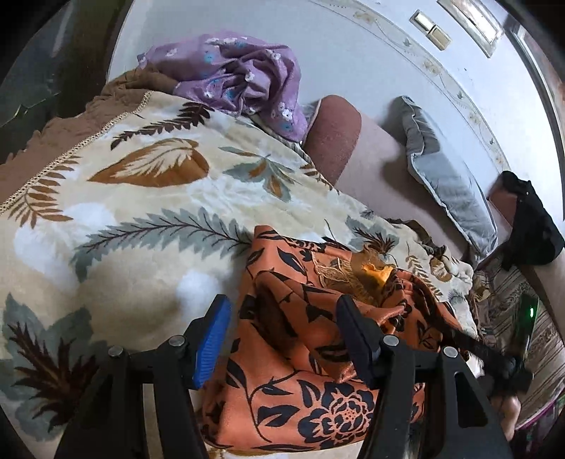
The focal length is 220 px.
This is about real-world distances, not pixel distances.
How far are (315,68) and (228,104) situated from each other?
406 mm

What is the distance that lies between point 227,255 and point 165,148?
178 millimetres

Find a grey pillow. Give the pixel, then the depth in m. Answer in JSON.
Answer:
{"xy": [445, 180], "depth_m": 0.426}

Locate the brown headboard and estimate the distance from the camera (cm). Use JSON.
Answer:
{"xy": [331, 137], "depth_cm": 47.4}

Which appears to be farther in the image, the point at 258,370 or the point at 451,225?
the point at 451,225

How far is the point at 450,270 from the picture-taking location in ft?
1.849

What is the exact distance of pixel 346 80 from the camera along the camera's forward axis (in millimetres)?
556

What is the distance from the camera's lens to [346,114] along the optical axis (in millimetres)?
484

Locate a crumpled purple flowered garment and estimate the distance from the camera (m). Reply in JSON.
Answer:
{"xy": [240, 74], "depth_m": 0.333}

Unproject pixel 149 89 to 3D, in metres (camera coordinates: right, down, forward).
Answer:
(-0.283, -0.329, 0.310)

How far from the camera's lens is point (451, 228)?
55.7cm

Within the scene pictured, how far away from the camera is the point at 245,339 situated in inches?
5.61

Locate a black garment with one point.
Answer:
(529, 226)

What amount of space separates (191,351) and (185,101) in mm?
453

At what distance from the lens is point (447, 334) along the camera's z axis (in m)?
0.203

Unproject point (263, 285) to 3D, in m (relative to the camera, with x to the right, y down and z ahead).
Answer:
(-0.015, 0.034, 0.171)

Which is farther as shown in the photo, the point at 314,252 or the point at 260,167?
the point at 260,167

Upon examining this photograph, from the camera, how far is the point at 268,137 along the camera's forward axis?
412 millimetres

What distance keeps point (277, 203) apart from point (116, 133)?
308mm

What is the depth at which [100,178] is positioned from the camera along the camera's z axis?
0.641 ft

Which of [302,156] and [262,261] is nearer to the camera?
[262,261]
